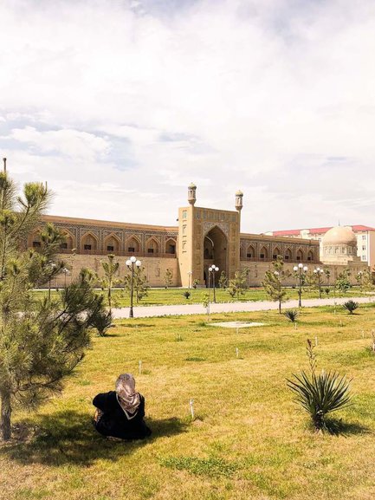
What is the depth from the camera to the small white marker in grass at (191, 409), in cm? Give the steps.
Edges: (191, 398), (192, 420)
Real size across the line of sight ≈ 32.7 cm
Size in the image = √((192 − 191)² + (420 − 398)²) = 22 px
Focal length ≈ 470 px
Depth = focal length × real size ÷ size in the image = 470 × 32.7 ÷ 22 = 698.6 cm
